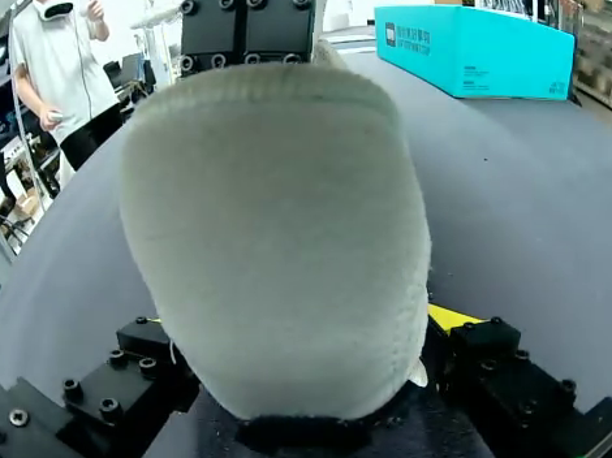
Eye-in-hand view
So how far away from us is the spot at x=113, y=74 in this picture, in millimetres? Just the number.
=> 2959
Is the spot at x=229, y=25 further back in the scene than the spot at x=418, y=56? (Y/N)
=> N.
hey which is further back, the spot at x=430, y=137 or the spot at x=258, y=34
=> spot at x=430, y=137
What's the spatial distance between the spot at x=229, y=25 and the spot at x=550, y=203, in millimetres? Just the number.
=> 239
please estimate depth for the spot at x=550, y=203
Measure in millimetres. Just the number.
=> 152
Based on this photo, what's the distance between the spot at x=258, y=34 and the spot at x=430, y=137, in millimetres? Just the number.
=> 228
